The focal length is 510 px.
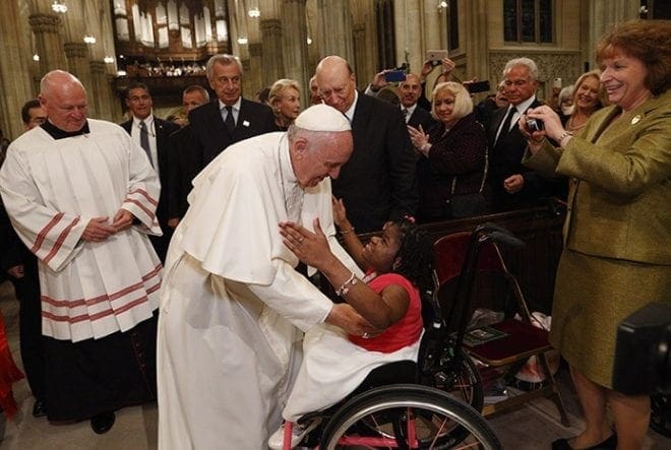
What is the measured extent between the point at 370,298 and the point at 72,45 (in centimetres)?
2308

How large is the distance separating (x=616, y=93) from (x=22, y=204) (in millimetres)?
2837

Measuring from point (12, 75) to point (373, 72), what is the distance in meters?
13.1

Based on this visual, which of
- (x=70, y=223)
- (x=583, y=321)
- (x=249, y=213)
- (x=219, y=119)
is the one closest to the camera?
(x=249, y=213)

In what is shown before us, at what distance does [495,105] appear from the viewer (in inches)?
217

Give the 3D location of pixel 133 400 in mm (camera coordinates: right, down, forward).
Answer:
(-1222, 1065, 3098)

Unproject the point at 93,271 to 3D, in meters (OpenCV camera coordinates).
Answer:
(-1.35, 0.26, 2.84)

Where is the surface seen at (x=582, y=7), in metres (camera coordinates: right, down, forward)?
(7.32, -6.46, 15.20)

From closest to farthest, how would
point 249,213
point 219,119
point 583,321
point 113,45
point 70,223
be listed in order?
point 249,213 → point 583,321 → point 70,223 → point 219,119 → point 113,45

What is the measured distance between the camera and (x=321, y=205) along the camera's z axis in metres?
2.29

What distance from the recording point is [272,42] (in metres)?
20.6

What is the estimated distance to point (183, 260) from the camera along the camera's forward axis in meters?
2.00

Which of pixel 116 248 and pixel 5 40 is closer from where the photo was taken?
pixel 116 248

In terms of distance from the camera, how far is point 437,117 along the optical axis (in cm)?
351

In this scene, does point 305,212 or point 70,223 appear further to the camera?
point 70,223

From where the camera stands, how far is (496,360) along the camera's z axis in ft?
7.53

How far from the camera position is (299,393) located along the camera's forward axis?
1.89m

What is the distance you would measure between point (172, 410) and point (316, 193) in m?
1.08

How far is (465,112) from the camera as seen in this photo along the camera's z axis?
3.39 metres

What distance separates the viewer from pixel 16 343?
14.6 feet

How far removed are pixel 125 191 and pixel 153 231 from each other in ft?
0.91

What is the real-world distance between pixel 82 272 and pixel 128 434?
94 cm

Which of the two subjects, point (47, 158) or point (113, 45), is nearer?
point (47, 158)
